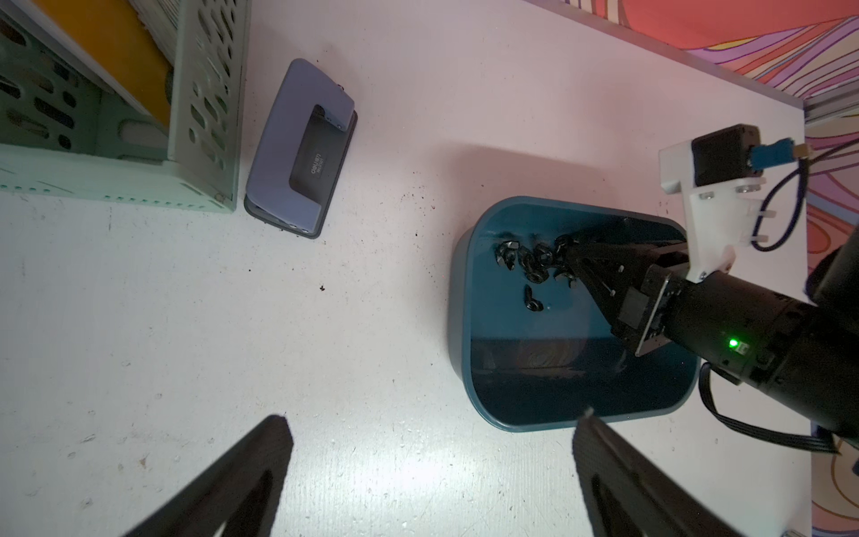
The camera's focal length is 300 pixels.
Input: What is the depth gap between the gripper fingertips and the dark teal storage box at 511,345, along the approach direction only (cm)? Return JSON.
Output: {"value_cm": 16.6}
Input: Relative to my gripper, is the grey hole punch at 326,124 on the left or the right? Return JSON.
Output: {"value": "left"}
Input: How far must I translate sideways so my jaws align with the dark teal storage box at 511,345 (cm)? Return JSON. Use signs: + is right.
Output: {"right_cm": 7.9}
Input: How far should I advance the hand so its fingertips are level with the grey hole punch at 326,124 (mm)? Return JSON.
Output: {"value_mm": 198}
